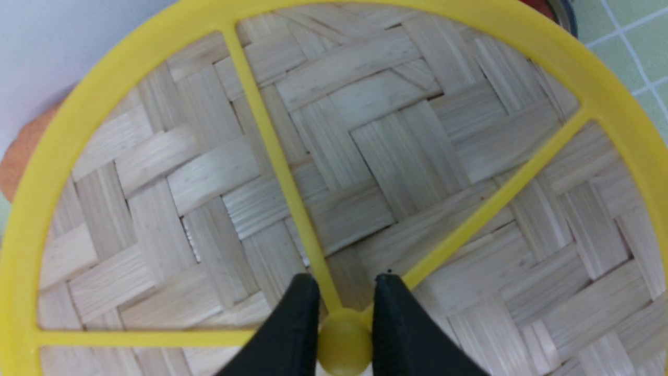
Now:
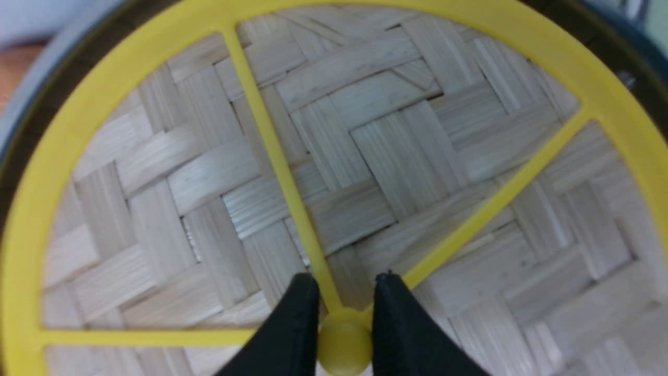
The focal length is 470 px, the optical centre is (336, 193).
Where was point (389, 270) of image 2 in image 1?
on the gripper
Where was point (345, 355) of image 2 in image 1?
moved
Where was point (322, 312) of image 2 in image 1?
on the gripper
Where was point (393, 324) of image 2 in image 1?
on the gripper
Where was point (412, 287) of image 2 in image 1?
on the gripper
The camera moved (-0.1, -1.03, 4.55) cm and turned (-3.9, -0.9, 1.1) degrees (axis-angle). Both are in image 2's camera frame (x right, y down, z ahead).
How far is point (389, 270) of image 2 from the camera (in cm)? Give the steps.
Same point in image 1: it moves with the camera, so can't triangulate
Estimated depth ≈ 11.7 cm
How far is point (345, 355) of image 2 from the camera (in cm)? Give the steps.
Same point in image 1: it moved, so can't triangulate
Estimated depth ≈ 10.3 cm
